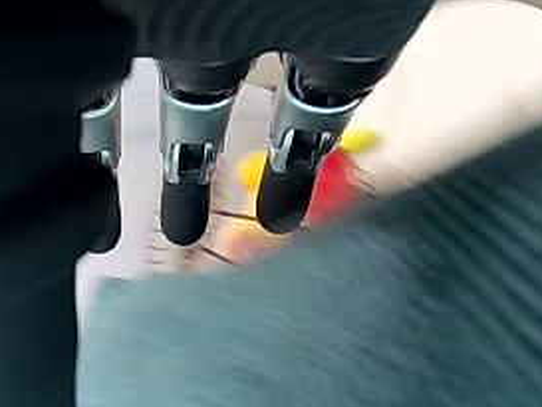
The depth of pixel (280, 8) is 3.3 inches.
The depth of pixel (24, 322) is 2.4 inches.
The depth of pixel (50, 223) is 2.3 inches.
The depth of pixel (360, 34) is 3.8 inches.
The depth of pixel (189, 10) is 3.1 inches.
